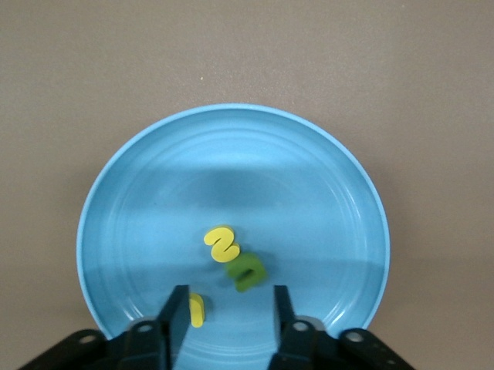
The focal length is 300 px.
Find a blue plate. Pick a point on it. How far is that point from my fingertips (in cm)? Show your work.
Where the fingertips would meet: at (230, 301), depth ≈ 16.4 cm
Blue plate: at (252, 169), depth ≈ 19.7 cm
Ahead = object depth - fingertip depth = 19.7 - 16.4 = 3.3 cm
Right of the fingertips ≈ 1.3 cm
Down from the fingertips ≈ -7.5 cm
Distance = sqrt(ahead^2 + right^2 + down^2) = sqrt(3.3^2 + 1.3^2 + (-7.5)^2) = 8.3 cm
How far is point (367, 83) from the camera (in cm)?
19.5
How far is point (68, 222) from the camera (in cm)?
20.5
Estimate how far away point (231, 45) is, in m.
0.19
